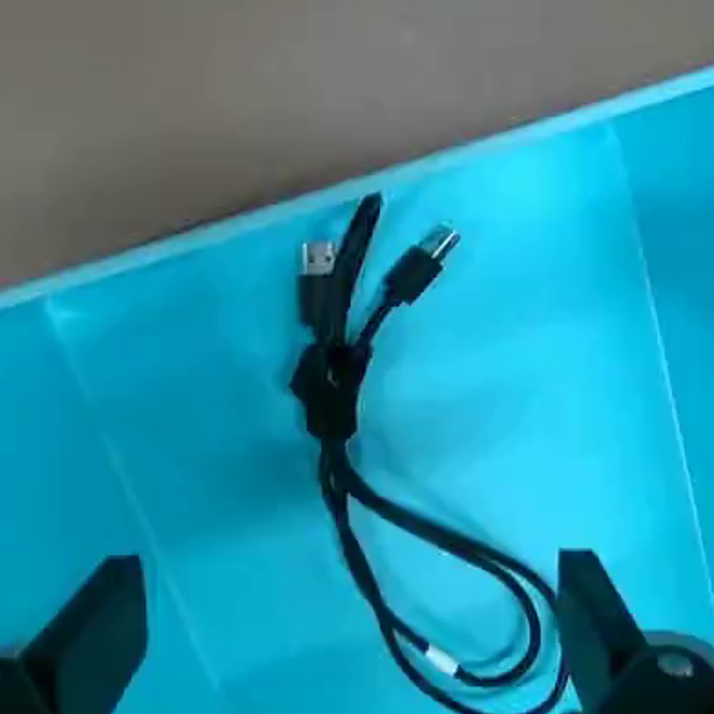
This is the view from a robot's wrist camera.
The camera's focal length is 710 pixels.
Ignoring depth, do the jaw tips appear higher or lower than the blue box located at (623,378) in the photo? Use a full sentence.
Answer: In the photo, the jaw tips appear lower than the blue box located at (623,378).
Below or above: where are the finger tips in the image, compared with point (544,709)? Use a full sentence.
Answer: In the image, the finger tips are above point (544,709).
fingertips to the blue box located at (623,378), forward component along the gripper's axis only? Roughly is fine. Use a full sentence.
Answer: Projected onto the approach axis, the distance from the fingertips to the blue box located at (623,378) comes to 13 cm.
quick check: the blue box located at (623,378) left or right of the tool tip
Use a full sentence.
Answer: Horizontally, the blue box located at (623,378) is offset from the gripper to the right.
